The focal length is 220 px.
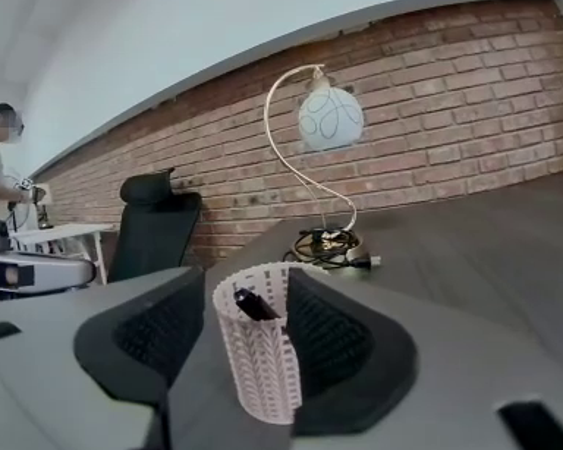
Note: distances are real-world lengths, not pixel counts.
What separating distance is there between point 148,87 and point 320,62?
86.4 cm

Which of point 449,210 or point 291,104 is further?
point 291,104

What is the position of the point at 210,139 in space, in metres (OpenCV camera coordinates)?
(-0.331, -0.388, 0.940)

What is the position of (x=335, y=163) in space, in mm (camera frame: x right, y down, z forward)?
(201, -218, 789)

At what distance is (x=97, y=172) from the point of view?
53.17 inches

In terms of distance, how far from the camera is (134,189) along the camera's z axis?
0.929 m

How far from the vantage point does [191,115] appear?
94.3cm

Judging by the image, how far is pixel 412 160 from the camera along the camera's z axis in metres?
0.702

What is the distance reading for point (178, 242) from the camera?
876 mm

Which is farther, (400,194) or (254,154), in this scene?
(254,154)

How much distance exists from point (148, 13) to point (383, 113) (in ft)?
4.519

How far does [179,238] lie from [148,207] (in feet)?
0.947

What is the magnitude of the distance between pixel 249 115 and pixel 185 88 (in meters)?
0.382

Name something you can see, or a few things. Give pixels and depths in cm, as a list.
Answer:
- pen holder [270, 365]: 14.4 cm

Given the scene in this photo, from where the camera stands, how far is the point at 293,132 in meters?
0.808

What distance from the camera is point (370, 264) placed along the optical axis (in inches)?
14.61

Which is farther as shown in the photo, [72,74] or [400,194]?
[72,74]

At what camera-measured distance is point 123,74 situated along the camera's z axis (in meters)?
0.897
